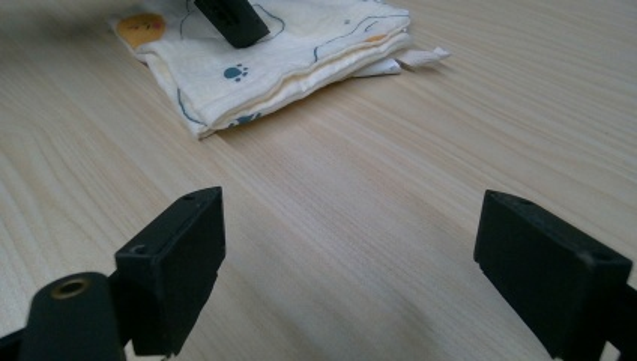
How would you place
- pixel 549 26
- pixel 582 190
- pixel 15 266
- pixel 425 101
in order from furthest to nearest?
pixel 549 26
pixel 425 101
pixel 582 190
pixel 15 266

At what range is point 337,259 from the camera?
0.13 metres

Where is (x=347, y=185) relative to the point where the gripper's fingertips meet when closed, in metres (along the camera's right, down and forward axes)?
(0.005, -0.004, 0.043)

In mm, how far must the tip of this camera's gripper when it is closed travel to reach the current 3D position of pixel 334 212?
35

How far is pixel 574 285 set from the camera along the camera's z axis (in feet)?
0.21

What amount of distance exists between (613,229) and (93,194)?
9.25 inches

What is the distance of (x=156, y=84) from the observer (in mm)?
192

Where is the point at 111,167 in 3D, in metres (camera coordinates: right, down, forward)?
(-0.099, -0.006, 0.156)

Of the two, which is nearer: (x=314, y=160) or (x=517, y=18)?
(x=314, y=160)

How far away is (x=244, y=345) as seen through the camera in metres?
0.11

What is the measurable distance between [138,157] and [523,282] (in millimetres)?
164

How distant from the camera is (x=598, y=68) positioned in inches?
8.56

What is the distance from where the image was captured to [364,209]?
14.8 cm

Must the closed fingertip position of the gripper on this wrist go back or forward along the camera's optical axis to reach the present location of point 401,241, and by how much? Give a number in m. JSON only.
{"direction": "forward", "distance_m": 0.027}

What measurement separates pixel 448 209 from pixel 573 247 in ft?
0.28

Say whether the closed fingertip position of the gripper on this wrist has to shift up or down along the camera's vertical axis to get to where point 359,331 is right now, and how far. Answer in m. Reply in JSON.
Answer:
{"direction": "down", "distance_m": 0.048}

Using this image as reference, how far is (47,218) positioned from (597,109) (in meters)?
0.29

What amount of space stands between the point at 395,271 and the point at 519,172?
3.42 inches

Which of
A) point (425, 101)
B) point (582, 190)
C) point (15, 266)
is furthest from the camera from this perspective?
point (425, 101)

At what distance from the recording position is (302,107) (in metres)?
0.18

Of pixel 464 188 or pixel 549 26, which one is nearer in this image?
pixel 464 188

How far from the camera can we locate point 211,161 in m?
0.16

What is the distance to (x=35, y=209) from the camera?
0.14m

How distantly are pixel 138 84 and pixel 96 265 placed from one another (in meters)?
0.11

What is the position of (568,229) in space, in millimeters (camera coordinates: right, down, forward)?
(55, 11, 72)

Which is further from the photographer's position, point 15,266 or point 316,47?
point 316,47

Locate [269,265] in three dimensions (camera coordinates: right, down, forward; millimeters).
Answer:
(-19, 34, 131)
